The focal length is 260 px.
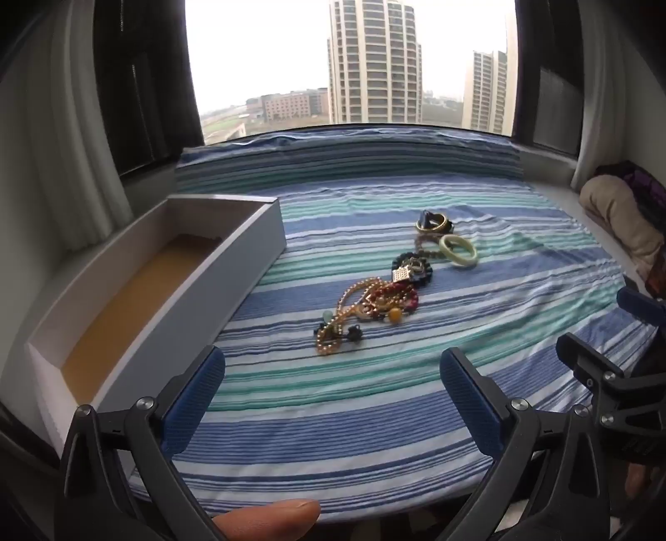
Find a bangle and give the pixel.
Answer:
(458, 250)

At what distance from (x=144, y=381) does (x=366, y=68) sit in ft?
3.220

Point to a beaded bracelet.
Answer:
(412,266)

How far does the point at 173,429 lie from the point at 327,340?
0.264 meters

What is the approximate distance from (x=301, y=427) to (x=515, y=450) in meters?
0.239

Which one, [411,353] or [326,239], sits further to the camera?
[326,239]

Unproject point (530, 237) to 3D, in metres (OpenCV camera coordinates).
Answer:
(0.444, -0.084, 0.438)

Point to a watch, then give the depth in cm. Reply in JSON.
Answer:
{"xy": [433, 223], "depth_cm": 49.5}

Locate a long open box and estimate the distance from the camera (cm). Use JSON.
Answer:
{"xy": [174, 266], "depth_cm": 45.0}

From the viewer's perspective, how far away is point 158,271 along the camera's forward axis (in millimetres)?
444

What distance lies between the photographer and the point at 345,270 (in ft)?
1.365

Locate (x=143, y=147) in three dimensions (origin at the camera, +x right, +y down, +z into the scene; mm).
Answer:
(-684, -468, 667)

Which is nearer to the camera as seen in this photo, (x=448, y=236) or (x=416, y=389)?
(x=416, y=389)

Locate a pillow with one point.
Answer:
[620, 225]

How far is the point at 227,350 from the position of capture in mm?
313

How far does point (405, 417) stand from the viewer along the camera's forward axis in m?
0.238

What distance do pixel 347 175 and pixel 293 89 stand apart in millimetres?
369

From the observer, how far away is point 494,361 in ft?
0.886

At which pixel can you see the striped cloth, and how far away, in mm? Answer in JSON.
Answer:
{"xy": [374, 395], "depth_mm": 260}

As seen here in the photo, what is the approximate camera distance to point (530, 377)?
0.241 metres

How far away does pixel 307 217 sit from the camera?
550 mm

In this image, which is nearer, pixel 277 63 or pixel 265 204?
pixel 265 204

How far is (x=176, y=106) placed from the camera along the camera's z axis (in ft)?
1.987
